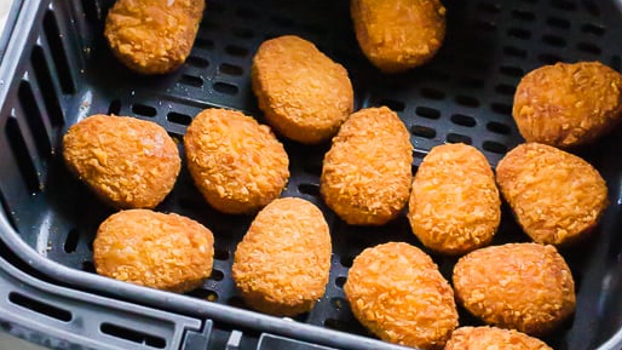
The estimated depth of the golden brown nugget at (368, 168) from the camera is 74 cm.
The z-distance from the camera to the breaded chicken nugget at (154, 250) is 71 cm.
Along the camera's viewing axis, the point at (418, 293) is 71 cm out.
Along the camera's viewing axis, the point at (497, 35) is 79 cm out.
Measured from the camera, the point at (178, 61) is 77 cm away.
